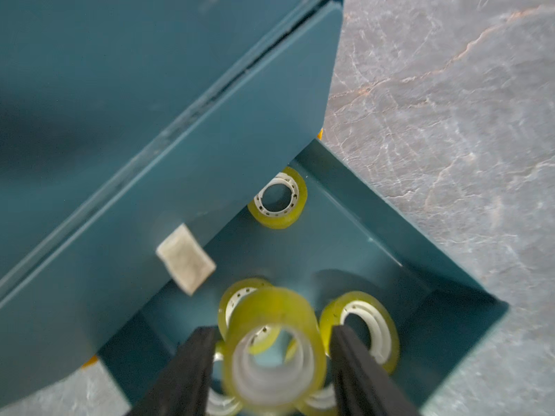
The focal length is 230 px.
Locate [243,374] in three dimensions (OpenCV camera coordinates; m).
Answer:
(-0.015, 0.067, 0.101)

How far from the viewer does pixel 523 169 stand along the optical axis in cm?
19.7

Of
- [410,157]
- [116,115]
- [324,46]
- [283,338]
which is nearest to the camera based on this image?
[116,115]

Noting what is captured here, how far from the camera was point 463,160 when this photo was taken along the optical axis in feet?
0.667

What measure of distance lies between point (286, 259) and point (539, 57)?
28.0cm

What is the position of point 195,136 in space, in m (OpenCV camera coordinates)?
(-0.023, -0.019, 0.065)

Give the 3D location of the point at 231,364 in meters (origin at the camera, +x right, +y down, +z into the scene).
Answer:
(-0.019, 0.060, 0.096)

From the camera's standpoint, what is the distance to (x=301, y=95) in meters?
0.090

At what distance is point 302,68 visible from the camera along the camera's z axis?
0.078 m

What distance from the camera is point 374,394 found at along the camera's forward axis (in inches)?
2.49

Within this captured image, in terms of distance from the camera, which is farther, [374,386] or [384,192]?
[384,192]

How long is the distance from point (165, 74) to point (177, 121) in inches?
0.47

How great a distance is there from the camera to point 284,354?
0.182 metres

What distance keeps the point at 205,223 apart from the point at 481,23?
309 millimetres

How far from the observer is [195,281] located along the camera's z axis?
8.6cm

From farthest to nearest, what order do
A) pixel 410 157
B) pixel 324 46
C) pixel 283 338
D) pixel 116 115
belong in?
pixel 410 157 → pixel 283 338 → pixel 324 46 → pixel 116 115

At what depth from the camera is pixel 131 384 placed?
0.137 meters

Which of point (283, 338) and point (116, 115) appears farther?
point (283, 338)

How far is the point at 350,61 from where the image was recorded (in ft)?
0.768

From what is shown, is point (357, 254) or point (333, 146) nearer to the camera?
point (357, 254)

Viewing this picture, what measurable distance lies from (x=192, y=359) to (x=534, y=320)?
233 mm

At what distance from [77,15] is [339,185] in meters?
0.160

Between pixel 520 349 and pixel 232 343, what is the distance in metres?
0.206
